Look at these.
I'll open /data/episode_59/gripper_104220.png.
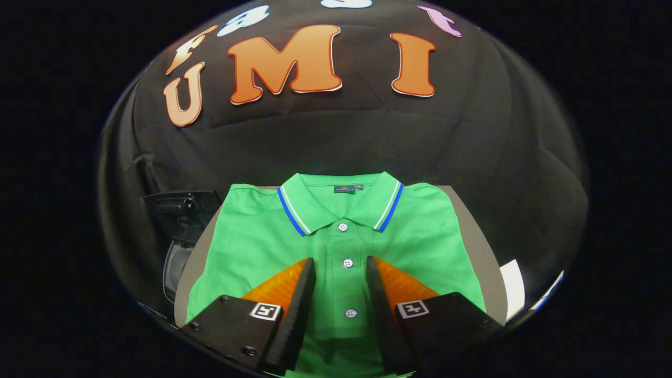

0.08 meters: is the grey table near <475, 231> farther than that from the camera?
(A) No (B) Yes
B
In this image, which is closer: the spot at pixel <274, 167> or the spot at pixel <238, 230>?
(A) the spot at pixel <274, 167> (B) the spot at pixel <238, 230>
B
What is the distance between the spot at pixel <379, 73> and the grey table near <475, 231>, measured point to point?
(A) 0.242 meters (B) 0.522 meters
B
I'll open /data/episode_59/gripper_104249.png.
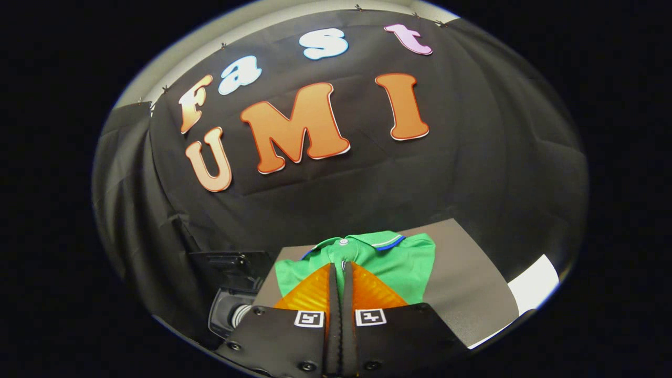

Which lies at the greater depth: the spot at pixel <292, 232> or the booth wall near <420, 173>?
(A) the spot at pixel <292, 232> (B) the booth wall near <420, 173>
A
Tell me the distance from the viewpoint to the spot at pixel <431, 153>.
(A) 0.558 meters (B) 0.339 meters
A
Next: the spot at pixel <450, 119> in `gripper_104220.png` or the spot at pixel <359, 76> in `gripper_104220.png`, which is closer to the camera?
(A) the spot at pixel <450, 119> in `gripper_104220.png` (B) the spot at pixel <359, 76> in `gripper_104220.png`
B
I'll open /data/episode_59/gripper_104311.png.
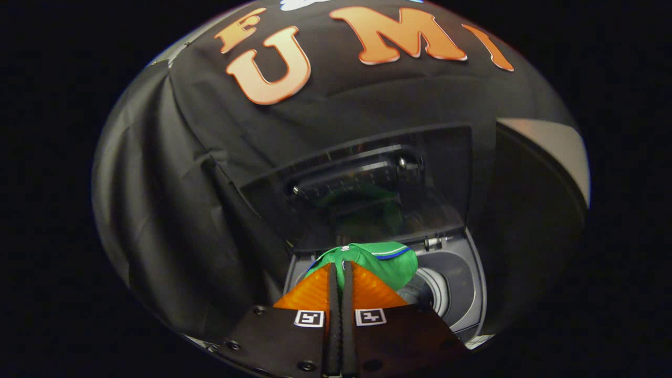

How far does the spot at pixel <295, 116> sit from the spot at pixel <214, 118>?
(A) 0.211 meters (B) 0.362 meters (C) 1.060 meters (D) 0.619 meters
B
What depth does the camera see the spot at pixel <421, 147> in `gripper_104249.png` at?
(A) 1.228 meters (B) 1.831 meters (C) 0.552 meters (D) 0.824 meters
C
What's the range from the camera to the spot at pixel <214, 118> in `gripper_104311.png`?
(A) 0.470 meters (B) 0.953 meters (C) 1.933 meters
A
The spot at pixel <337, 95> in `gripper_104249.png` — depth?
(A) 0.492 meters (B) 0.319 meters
A
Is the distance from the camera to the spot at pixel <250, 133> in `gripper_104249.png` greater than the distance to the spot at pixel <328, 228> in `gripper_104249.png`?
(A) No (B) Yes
A
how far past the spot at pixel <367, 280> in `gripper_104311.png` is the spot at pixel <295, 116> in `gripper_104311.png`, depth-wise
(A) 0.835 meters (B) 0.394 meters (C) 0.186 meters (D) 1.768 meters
B
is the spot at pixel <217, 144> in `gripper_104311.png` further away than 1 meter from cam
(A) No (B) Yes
A
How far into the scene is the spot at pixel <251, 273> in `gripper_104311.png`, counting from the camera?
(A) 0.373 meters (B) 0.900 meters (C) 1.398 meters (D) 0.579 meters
D
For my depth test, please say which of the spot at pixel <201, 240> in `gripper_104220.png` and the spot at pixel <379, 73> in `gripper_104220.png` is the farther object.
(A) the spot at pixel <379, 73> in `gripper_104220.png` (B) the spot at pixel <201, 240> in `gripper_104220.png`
A
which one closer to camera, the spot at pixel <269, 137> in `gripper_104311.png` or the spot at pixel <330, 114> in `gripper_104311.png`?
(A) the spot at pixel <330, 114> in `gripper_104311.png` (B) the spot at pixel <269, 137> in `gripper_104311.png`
A
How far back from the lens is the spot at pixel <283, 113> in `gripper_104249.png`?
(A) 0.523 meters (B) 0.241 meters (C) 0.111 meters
A
